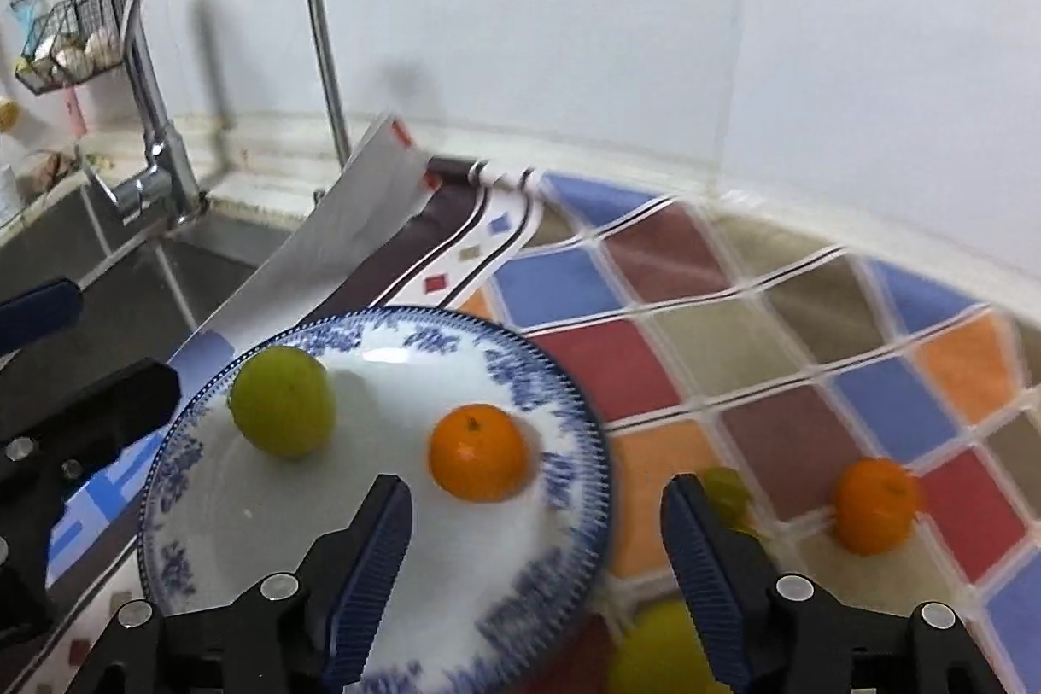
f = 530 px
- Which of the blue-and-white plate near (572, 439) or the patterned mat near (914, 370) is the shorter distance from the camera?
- The blue-and-white plate.
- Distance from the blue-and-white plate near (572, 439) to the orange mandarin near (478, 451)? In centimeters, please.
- Roughly 4.7cm.
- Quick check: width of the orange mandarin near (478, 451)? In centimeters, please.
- Roughly 4.1cm.
